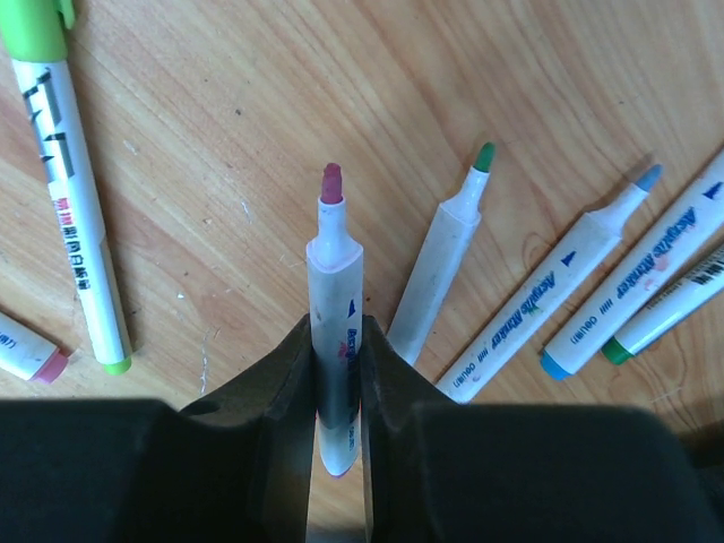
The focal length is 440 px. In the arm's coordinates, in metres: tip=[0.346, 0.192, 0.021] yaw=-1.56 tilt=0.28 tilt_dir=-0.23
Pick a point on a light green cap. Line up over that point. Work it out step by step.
Light green cap: pixel (31, 23)
Spot straight below the gripper: (339, 326)
Gap right in the picture ≈ -0.061 m
Gap up in the picture ≈ 0.091 m
Picture right, in the arm's axes = (cos(yaw), sin(yaw)) = (cos(-1.56), sin(-1.56)) = (0.011, -1.000)
Picture up, in the arm's axes = (-sin(yaw), cos(yaw)) = (1.000, 0.011)
Move = gap right × picture right + gap up × picture up = -0.061 × (0.011, -1.000) + 0.091 × (1.000, 0.011) = (0.090, 0.062) m
Goal = tip + move = (0.346, 0.192) + (0.090, 0.062) = (0.436, 0.254) m
Length of the move = √(0.090² + 0.062²) = 0.109 m
Already lined up (within 0.02 m)? 0.109 ≥ 0.02, so no
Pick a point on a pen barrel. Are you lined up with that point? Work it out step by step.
Pen barrel: pixel (46, 85)
Spot straight below the gripper: (339, 326)
Gap right in the picture ≈ -0.062 m
Gap up in the picture ≈ 0.079 m
Picture right, in the arm's axes = (cos(yaw), sin(yaw)) = (cos(-1.56), sin(-1.56)) = (0.011, -1.000)
Picture up, in the arm's axes = (-sin(yaw), cos(yaw)) = (1.000, 0.011)
Move = gap right × picture right + gap up × picture up = -0.062 × (0.011, -1.000) + 0.079 × (1.000, 0.011) = (0.078, 0.063) m
Goal = tip + move = (0.346, 0.192) + (0.078, 0.063) = (0.424, 0.255) m
Length of the move = √(0.078² + 0.063²) = 0.100 m
Lined up (within 0.02 m)? 0.100 ≥ 0.02, so no
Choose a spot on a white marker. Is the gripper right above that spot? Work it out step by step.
White marker: pixel (592, 238)
Spot straight below the gripper: (339, 326)
Gap right in the picture ≈ 0.074 m
Gap up in the picture ≈ 0.035 m
Picture right, in the arm's axes = (cos(yaw), sin(yaw)) = (cos(-1.56), sin(-1.56)) = (0.011, -1.000)
Picture up, in the arm's axes = (-sin(yaw), cos(yaw)) = (1.000, 0.011)
Move = gap right × picture right + gap up × picture up = 0.074 × (0.011, -1.000) + 0.035 × (1.000, 0.011) = (0.036, -0.074) m
Goal = tip + move = (0.346, 0.192) + (0.036, -0.074) = (0.382, 0.118) m
Length of the move = √(0.036² + (-0.074)²) = 0.082 m
Lined up (within 0.02 m)? 0.082 ≥ 0.02, so no
